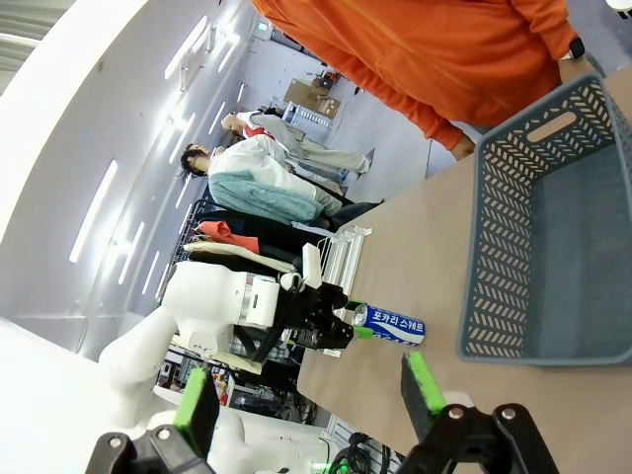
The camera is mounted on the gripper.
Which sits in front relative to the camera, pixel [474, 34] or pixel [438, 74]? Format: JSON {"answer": "pixel [474, 34]"}
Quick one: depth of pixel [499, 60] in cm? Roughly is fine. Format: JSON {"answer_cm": 50}
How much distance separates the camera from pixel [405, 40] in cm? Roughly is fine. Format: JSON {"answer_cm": 51}
